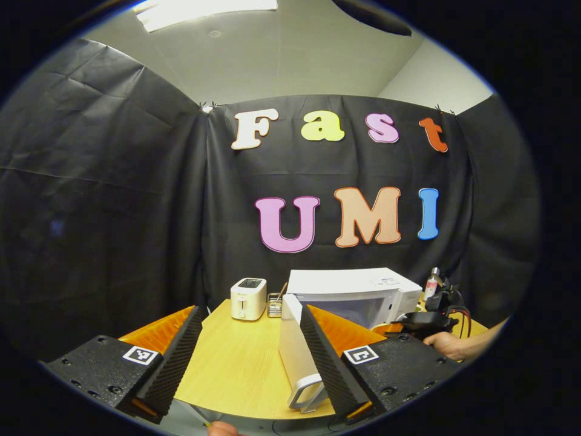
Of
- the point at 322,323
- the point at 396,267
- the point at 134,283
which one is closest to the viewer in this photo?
the point at 322,323

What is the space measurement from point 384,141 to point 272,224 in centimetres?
85.2

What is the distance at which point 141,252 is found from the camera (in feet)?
1.782

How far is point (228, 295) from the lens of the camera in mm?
977

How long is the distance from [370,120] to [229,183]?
967 mm

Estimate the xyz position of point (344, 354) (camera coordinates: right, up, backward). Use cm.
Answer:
(3.2, -7.6, -7.2)

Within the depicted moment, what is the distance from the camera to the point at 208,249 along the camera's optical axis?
3.242 ft

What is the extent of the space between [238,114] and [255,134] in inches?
9.74

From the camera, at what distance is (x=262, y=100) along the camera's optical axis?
1.059 meters

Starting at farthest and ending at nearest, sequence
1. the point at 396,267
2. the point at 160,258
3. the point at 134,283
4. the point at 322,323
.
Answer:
the point at 396,267
the point at 160,258
the point at 134,283
the point at 322,323

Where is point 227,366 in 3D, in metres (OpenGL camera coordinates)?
(-0.151, -0.494, -0.384)

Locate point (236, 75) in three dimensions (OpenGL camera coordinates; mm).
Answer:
(-342, 1295, -1103)

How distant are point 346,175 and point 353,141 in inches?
9.54

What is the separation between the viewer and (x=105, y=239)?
0.391 metres

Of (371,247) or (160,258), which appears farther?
(371,247)

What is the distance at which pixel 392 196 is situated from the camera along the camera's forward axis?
0.921 meters

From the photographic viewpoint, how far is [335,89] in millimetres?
954

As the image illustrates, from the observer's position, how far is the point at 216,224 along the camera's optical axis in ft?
3.273

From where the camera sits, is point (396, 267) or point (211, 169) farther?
point (211, 169)

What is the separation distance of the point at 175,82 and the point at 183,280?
1796 millimetres

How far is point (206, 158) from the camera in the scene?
103.7 cm

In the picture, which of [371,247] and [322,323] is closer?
[322,323]

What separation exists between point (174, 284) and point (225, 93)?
149.8 cm
